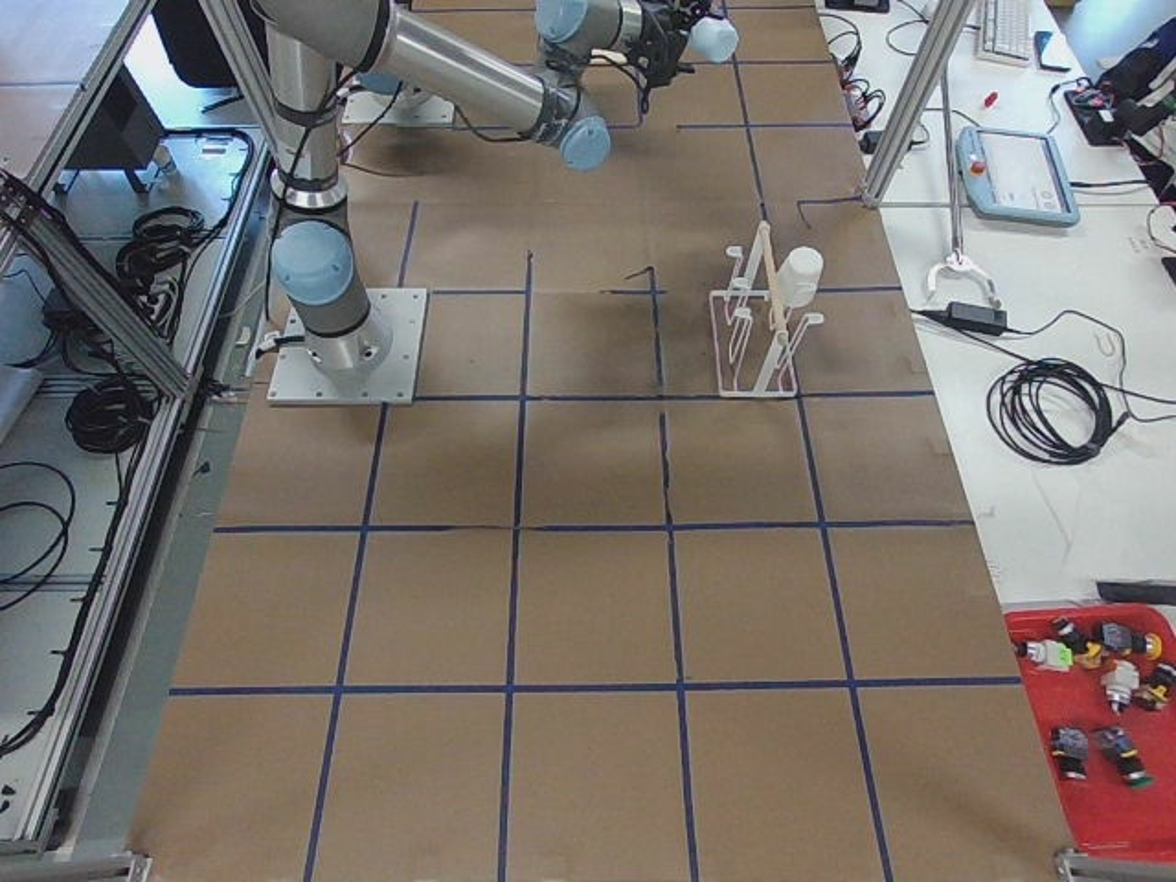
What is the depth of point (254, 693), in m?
0.95
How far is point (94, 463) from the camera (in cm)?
186.4
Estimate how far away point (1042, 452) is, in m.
1.20
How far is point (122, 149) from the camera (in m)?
2.22
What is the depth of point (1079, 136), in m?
1.62
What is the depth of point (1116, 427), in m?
1.21
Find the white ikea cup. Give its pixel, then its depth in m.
(800, 276), 1.120 m
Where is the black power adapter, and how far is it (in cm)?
(969, 316), 133.4 cm
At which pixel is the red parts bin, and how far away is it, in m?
(1105, 814), 0.921 m
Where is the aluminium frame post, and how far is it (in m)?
(941, 39), 1.102 m
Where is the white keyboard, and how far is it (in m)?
(1009, 39), 1.766 m
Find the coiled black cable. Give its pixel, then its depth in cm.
(1051, 410), 124.2 cm
